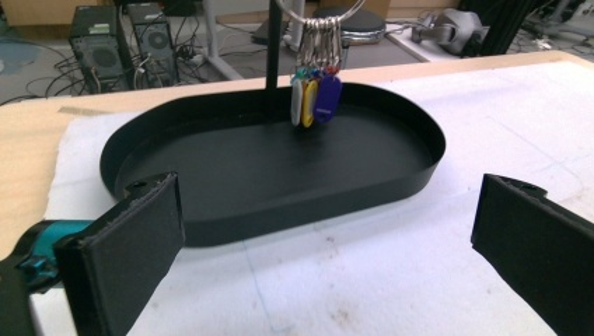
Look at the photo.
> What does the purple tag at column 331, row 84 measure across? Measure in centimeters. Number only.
2.2
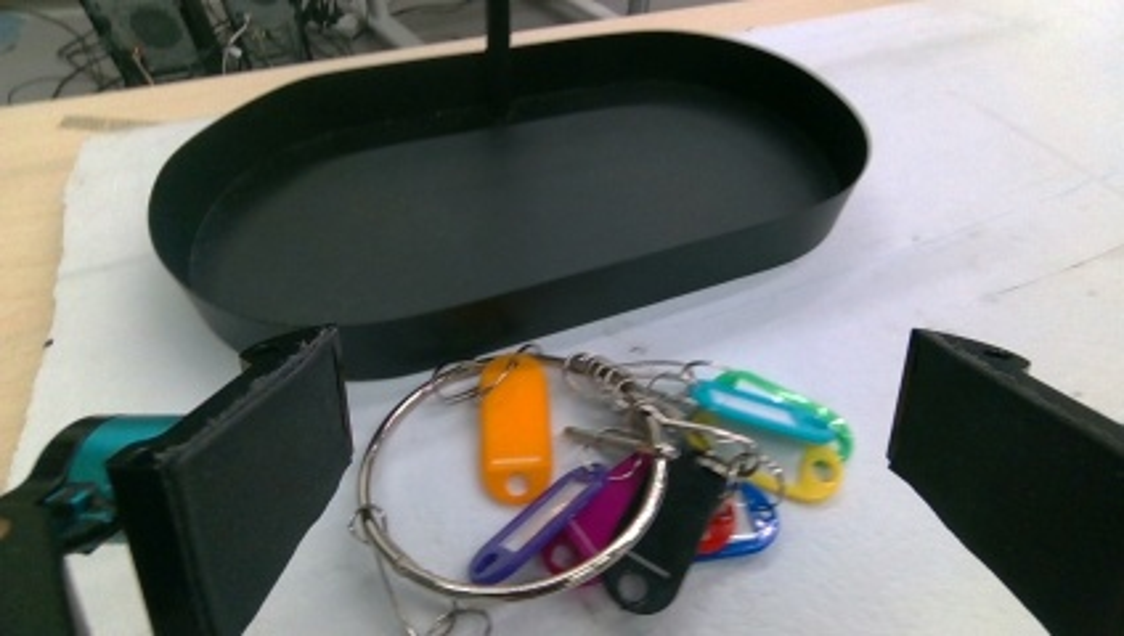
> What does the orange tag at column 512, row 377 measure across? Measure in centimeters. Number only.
2.1
